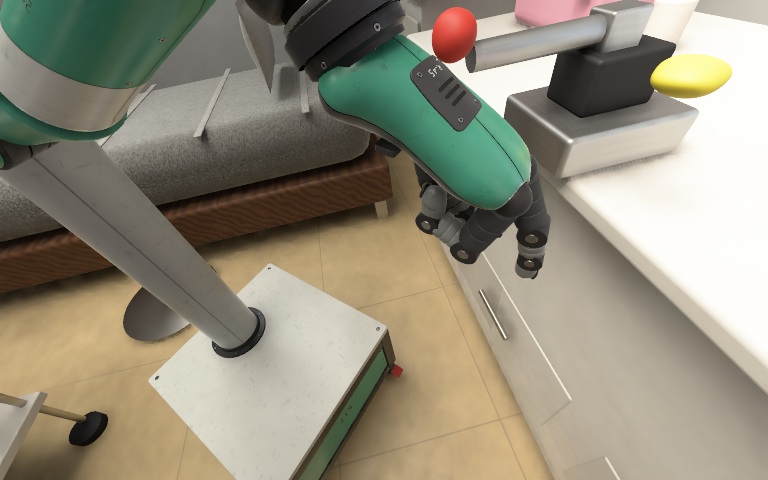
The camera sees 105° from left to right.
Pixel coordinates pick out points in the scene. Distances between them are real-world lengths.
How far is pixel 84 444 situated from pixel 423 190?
1.483m

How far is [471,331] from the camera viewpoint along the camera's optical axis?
110.0 cm

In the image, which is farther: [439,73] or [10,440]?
[10,440]

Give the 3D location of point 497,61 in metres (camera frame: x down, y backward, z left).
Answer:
(-0.203, -0.338, -0.129)

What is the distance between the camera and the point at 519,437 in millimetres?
868

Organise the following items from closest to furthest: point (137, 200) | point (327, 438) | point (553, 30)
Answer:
point (553, 30), point (137, 200), point (327, 438)

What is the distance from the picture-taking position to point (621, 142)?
37.8 cm

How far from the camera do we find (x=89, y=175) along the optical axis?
17.75 inches

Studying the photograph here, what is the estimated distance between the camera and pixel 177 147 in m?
1.163

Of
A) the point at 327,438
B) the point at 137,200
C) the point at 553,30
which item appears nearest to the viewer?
the point at 553,30

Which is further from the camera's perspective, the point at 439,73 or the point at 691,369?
the point at 691,369

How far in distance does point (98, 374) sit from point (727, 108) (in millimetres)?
1962

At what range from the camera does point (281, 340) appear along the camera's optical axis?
84.6 centimetres

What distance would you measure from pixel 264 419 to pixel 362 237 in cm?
92.0

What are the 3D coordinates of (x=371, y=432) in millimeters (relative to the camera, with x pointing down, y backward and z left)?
(599, -925, 39)

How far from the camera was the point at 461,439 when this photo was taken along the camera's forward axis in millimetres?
883

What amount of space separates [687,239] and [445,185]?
323 mm

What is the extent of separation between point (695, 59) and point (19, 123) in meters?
0.550

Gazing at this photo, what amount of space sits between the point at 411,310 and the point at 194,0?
3.697 ft

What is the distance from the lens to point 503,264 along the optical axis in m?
0.773

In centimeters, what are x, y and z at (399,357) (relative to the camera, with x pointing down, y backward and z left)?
(42.3, -107.0, -5.6)

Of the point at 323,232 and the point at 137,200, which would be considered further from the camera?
the point at 323,232

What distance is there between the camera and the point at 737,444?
31.4 centimetres
